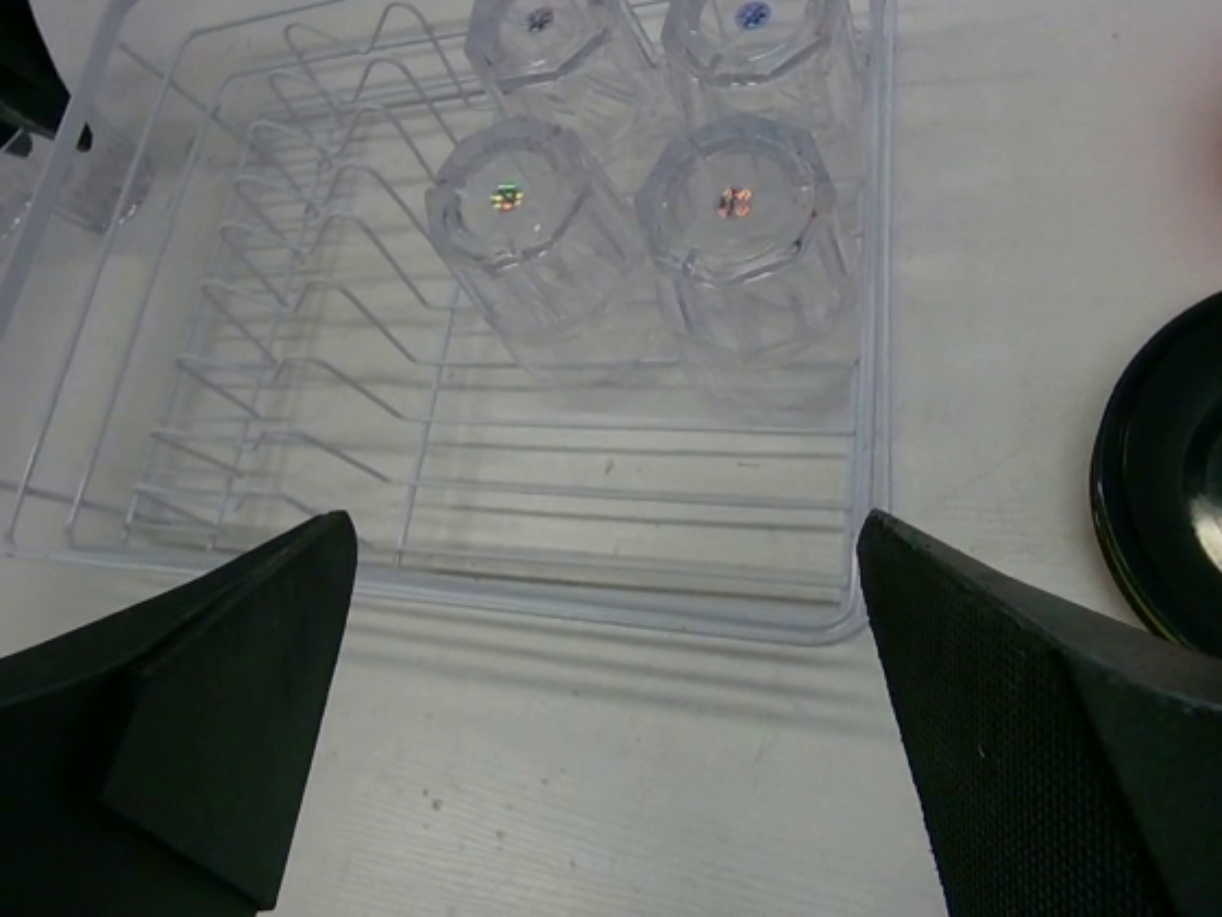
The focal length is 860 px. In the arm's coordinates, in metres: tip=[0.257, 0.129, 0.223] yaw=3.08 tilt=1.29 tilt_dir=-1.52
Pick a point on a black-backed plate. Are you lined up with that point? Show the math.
Black-backed plate: at (1188, 475)
Where the gripper would land if lowered straight down: (794, 648)
Error right in the image: about 0.138 m
Error up in the image: about 0.048 m
Image right, in the arm's axes = (cos(yaw), sin(yaw)) = (cos(3.08), sin(3.08)) = (-0.998, 0.062)
Image up, in the arm's axes = (-sin(yaw), cos(yaw)) = (-0.062, -0.998)
Move = error right * image right + error up * image up = 0.138 * (-0.998, 0.062) + 0.048 * (-0.062, -0.998) = (-0.141, -0.039) m
New position = tip + move = (0.257, 0.129) + (-0.141, -0.039) = (0.116, 0.090) m
Length of the move = sqrt((-0.141)^2 + (-0.039)^2) = 0.146 m
Lined up (within 0.02 m)? 0.146 >= 0.02, so no
